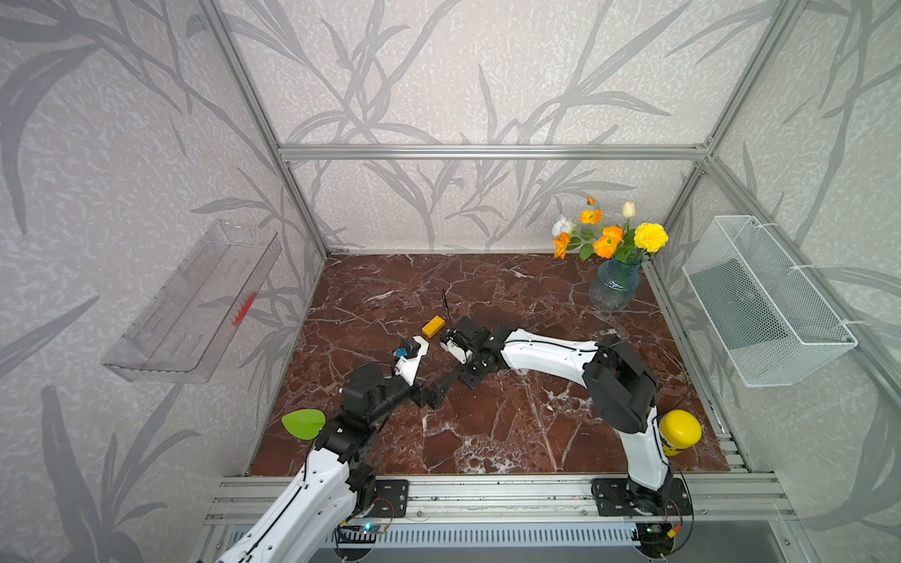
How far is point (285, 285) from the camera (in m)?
1.039
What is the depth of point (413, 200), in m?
1.105
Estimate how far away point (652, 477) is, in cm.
61.2
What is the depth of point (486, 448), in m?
0.819
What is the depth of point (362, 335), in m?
1.022
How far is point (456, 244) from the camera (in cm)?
125.5
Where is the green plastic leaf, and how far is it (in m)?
(295, 422), 0.850 m
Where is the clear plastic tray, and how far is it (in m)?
(213, 282), 0.760 m
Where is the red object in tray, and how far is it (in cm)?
(240, 315), 67.4 cm
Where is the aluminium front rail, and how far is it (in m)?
(430, 498), 0.761 m
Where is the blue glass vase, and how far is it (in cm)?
(616, 284), 99.0 cm
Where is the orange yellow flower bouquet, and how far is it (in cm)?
(627, 243), 88.4 cm
